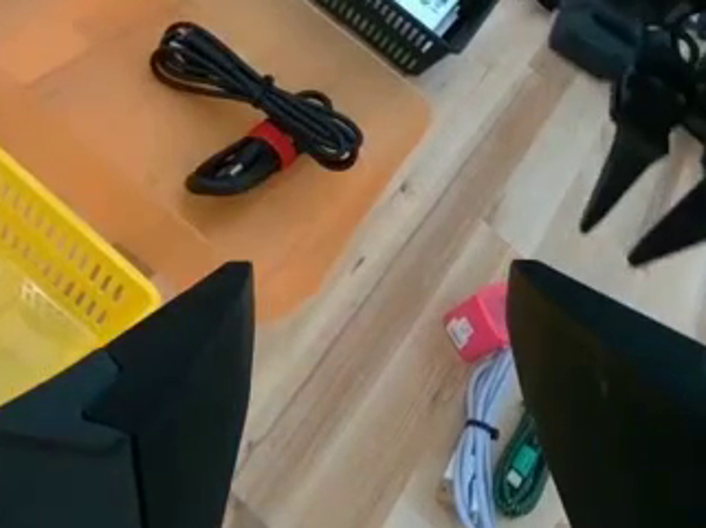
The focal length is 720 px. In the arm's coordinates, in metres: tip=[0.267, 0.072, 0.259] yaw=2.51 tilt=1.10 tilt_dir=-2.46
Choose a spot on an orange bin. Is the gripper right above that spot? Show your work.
Orange bin: pixel (91, 53)
Where the gripper would land: below the image
Offset right in the image ≈ -0.050 m
Offset up in the image ≈ 0.280 m
Image right, in the arm's axes = (cos(yaw), sin(yaw)) = (cos(2.51), sin(2.51)) = (-0.807, 0.590)
Image up, in the arm's axes = (-sin(yaw), cos(yaw)) = (-0.590, -0.807)
Move = offset right * image right + offset up * image up = -0.050 * (-0.807, 0.590) + 0.280 * (-0.590, -0.807) = (-0.125, -0.255) m
Goal = tip + move = (0.267, 0.072) + (-0.125, -0.255) = (0.142, -0.183) m
Length of the move = sqrt((-0.125)^2 + (-0.255)^2) = 0.284 m
Lined up (within 0.02 m)? 0.284 >= 0.02, so no
